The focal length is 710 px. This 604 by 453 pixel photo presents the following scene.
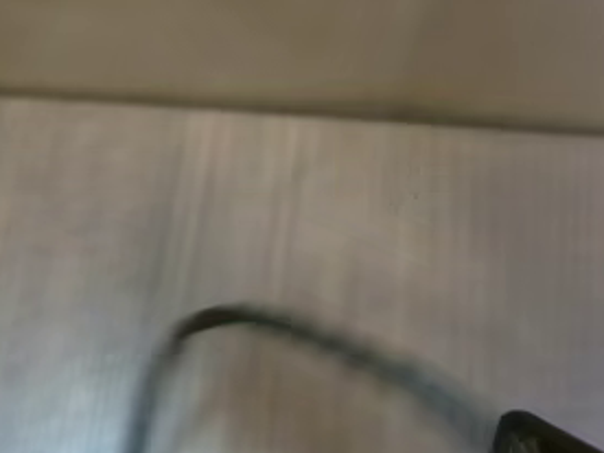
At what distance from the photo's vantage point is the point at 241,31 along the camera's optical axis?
195 millimetres

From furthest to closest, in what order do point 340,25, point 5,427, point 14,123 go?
point 14,123 > point 5,427 > point 340,25

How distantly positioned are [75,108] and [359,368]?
13.3 centimetres

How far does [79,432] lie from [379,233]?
11.6 cm

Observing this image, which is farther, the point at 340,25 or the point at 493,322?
the point at 493,322

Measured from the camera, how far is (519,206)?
24.0 cm

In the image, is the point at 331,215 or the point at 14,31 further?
the point at 331,215

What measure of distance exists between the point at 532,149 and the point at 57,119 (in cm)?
16.0

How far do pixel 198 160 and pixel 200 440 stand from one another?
0.302 feet

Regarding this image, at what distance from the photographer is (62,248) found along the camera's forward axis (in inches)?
9.36

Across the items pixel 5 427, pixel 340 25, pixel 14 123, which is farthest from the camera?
pixel 14 123

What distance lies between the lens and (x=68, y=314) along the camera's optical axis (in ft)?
0.765

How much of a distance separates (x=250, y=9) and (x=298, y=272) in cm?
8.8

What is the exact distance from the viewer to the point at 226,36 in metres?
0.198

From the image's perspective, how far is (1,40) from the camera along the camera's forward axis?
0.207 meters

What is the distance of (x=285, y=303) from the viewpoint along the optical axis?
0.234 metres

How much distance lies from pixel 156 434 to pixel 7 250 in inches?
3.22

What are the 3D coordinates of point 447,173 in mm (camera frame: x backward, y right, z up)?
(-243, 45, 17)

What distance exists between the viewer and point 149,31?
19.7 cm

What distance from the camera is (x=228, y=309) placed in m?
0.233

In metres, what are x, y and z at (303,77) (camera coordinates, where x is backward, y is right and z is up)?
(-0.221, 0.000, 0.046)

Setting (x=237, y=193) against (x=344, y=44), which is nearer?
(x=344, y=44)

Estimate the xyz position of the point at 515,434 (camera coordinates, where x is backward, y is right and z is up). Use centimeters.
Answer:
(-10.0, 2.6, -2.6)
